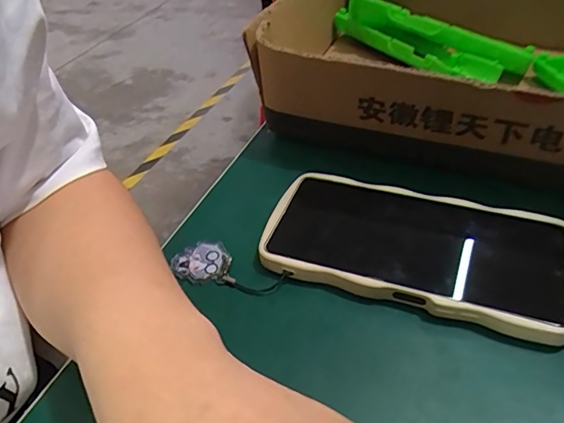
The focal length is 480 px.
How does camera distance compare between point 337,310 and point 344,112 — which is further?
point 344,112

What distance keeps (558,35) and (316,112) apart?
292 millimetres

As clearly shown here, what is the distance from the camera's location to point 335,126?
1.120 feet

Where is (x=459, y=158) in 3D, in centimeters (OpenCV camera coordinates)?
(11.8, -3.5, 31.4)

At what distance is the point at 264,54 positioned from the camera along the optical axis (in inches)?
12.78

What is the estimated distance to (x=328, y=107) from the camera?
1.086ft

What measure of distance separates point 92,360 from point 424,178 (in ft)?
0.83

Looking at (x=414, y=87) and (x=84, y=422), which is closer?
(x=84, y=422)

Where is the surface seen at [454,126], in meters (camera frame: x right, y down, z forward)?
(0.109, -0.054, 0.300)

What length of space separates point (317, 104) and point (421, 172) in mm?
88

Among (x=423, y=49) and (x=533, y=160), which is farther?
(x=423, y=49)

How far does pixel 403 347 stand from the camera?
0.23 metres

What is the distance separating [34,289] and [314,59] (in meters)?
0.21

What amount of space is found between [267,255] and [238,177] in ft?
0.31

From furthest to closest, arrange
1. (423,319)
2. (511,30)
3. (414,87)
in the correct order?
(511,30)
(414,87)
(423,319)

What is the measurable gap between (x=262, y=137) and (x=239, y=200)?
74 mm

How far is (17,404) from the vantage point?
23.3cm

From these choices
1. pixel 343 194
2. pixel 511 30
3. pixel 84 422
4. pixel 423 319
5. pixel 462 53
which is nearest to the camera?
pixel 84 422

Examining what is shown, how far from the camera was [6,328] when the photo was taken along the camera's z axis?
0.24 metres

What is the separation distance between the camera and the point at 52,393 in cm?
23.0

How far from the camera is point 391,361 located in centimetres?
23.3

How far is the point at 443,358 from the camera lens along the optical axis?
22.8 cm

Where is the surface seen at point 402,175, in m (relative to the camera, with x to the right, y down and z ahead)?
(0.087, -0.026, 0.346)
